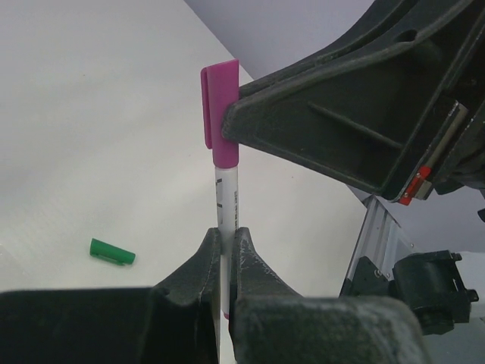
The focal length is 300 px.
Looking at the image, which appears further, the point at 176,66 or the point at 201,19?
the point at 201,19

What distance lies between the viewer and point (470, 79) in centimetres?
12.5

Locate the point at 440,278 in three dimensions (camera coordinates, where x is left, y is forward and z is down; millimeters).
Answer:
(-228, 342, 109)

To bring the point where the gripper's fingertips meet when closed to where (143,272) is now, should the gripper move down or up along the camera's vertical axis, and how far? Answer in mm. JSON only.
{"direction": "down", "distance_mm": 61}

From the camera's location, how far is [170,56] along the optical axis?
0.493 metres

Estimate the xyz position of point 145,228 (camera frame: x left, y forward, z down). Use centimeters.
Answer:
(10.7, 31.2, 4.6)

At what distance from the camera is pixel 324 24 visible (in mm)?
559

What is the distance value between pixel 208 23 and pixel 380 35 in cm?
64.3

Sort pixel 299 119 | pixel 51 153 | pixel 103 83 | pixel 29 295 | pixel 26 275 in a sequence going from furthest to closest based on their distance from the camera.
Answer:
pixel 103 83
pixel 51 153
pixel 26 275
pixel 299 119
pixel 29 295

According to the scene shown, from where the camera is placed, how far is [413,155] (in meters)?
0.128

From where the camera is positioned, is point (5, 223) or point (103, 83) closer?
point (5, 223)

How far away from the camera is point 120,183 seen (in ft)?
1.050

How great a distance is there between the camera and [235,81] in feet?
0.359

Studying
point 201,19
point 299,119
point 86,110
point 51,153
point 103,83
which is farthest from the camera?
point 201,19

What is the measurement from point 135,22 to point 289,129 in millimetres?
486

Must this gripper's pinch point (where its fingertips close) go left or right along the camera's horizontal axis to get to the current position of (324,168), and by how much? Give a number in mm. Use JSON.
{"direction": "right", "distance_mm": 42}

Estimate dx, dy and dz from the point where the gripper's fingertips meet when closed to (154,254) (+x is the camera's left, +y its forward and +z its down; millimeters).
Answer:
(86, 155, 47)

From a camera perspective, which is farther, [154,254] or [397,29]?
[154,254]

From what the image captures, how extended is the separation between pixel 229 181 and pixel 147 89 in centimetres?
35.1

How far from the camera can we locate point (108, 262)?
0.893 feet

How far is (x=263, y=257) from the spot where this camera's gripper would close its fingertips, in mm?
254

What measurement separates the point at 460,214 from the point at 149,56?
0.664 meters

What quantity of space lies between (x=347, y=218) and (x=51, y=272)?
1.576 ft

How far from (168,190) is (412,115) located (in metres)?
0.284

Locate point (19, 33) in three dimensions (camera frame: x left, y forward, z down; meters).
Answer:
(0.265, 0.341, -0.176)

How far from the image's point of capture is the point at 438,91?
0.398 feet

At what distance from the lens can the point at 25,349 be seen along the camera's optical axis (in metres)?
0.031
